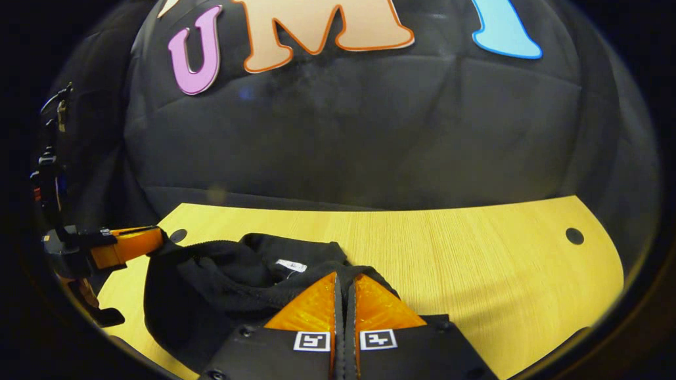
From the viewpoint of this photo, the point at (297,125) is 43.3 centimeters away.
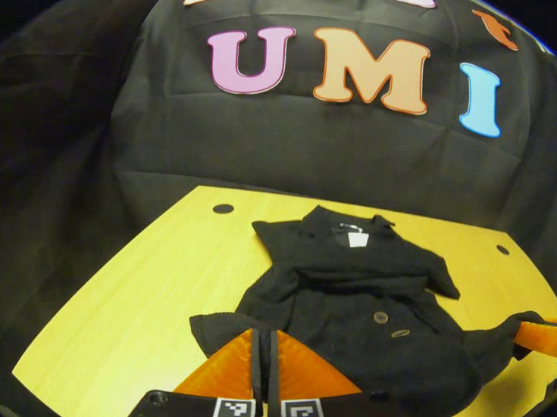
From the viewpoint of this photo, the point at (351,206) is 63.3 centimeters away.
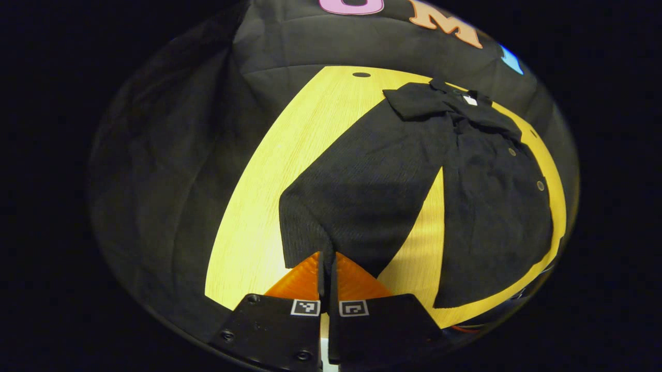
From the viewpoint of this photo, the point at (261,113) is 68.2 centimeters away.
